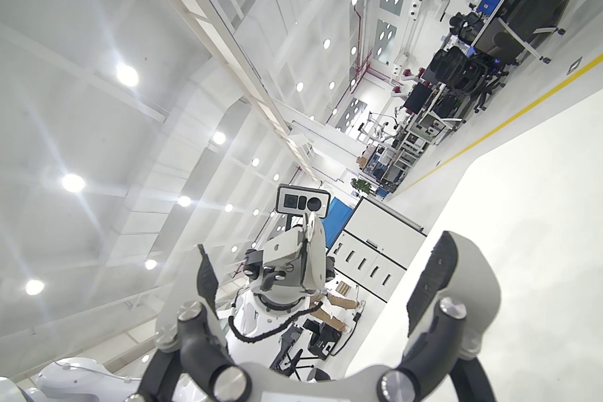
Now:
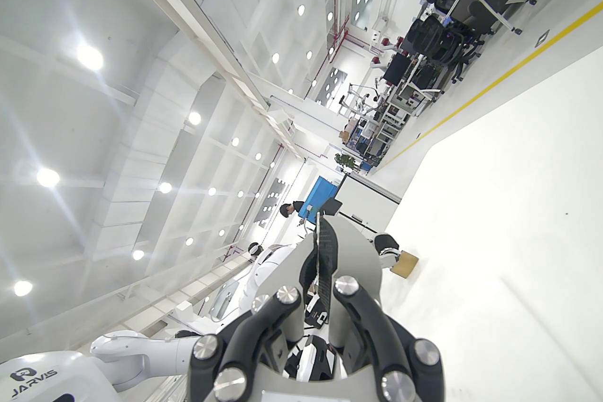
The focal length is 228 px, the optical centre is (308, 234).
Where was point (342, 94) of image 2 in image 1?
[362, 122]
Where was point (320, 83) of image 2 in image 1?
[341, 112]
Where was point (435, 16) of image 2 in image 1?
[459, 47]
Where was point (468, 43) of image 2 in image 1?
[491, 74]
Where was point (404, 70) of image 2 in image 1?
[425, 99]
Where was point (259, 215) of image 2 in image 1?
[272, 234]
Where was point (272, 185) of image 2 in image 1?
hidden
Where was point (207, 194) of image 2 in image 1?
[223, 210]
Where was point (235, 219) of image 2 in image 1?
[248, 236]
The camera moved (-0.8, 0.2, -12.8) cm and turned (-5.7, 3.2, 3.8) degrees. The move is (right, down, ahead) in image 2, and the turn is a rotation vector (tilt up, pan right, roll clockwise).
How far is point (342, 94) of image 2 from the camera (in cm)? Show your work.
Match in image 1: (362, 122)
Lens distortion: small
Without the rotation = (362, 122) rotated by (5.7, -3.2, -3.8) degrees = (343, 91)
Parallax in y = 91 - 94 = -3 px, too small to triangulate
Estimated depth: about 588.8 cm
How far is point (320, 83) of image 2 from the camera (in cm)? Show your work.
Match in image 1: (341, 112)
Lens distortion: small
Without the rotation = (341, 112) rotated by (5.7, -3.2, -3.8) degrees = (320, 80)
Parallax in y = 80 - 83 = -3 px, too small to triangulate
Estimated depth: about 593.0 cm
